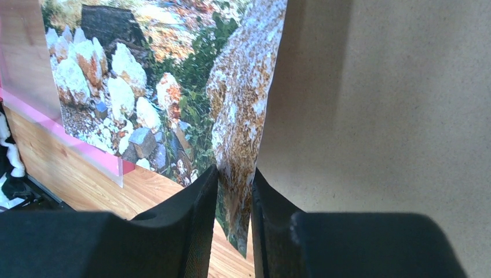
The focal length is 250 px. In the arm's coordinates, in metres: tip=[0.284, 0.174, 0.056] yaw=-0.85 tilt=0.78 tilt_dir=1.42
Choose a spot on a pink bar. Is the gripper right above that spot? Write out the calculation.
Pink bar: at (107, 160)
Going straight down, the gripper lands at: (260, 153)
Error right in the picture ~ -0.179 m
Error up in the picture ~ -0.040 m
Picture right, in the arm's axes = (cos(yaw), sin(yaw)) = (cos(-0.85), sin(-0.85)) = (0.660, -0.751)
Picture up, in the arm's axes = (-sin(yaw), cos(yaw)) = (0.751, 0.660)
Move = error right * picture right + error up * picture up = -0.179 * (0.660, -0.751) + (-0.040) * (0.751, 0.660) = (-0.148, 0.108) m
Target = tip + move = (0.284, 0.174) + (-0.148, 0.108) = (0.136, 0.282) m
Length of the move = sqrt((-0.148)**2 + 0.108**2) = 0.183 m
Lined up (within 0.02 m)? 0.183 >= 0.02, so no
